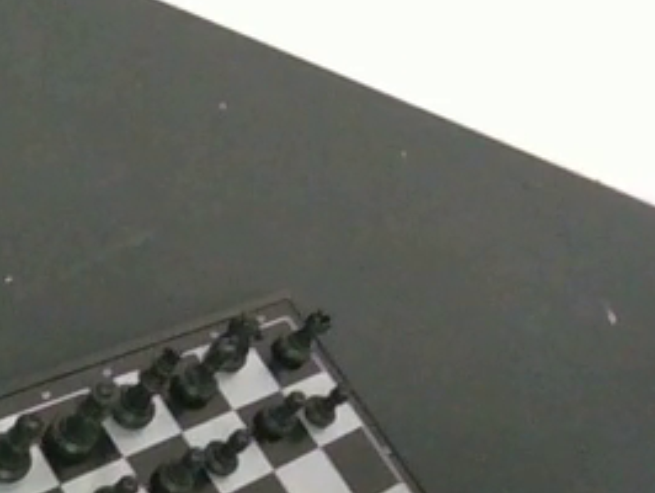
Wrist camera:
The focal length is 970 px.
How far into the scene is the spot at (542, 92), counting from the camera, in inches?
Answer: Roughly 29.8 inches.
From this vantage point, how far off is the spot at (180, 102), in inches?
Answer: Roughly 22.2 inches from the viewpoint.
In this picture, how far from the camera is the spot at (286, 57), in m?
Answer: That's 0.660 meters.
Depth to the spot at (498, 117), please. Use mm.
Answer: About 768 millimeters from the camera.
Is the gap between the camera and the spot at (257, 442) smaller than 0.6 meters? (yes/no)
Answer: Yes.
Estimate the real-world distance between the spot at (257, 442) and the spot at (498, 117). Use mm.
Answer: Around 427 millimeters, point to point.
